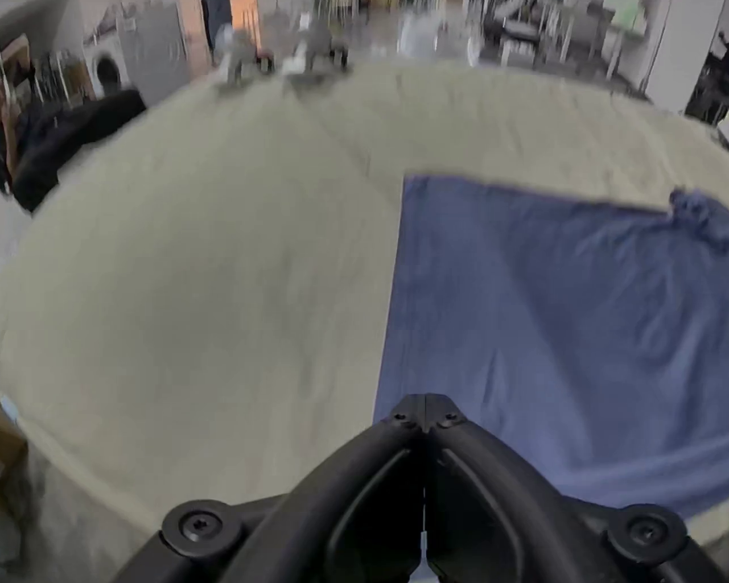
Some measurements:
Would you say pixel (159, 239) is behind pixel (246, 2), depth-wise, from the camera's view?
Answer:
No.
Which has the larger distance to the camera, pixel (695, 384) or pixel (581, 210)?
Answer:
Pixel (581, 210).
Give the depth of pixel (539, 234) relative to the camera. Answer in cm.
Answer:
32 centimetres, roughly.
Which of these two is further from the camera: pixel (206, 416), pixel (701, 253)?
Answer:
pixel (701, 253)
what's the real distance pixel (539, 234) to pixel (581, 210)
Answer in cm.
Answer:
Best guess: 9 centimetres.
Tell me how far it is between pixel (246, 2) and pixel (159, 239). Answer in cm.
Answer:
Looks like 738 centimetres.
